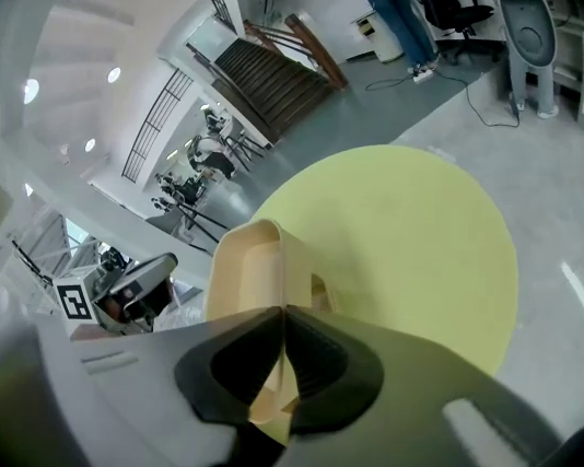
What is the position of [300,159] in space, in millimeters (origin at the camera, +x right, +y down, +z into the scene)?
(83, -719, 1509)

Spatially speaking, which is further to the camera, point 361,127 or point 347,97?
point 347,97

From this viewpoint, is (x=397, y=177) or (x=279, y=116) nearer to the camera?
(x=397, y=177)

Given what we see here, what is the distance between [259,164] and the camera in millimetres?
2285

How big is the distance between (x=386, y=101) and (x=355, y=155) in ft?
4.385

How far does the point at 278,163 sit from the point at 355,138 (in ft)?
3.176

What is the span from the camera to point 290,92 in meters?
2.199

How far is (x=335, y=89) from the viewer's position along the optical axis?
6.345 feet

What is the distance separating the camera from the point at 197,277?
122.3 cm

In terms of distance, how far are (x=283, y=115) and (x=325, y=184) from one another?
8.434ft

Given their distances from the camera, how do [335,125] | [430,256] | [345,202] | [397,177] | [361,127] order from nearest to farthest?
[430,256]
[397,177]
[345,202]
[361,127]
[335,125]

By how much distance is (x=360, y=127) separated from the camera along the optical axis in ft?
3.680

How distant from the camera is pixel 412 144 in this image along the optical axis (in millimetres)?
844

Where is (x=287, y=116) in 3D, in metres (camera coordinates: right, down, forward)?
(-0.065, -1.826, 2.239)

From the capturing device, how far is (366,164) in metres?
0.324

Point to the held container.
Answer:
(247, 268)

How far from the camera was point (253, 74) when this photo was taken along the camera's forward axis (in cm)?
255.8

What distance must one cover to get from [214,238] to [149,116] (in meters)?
5.972
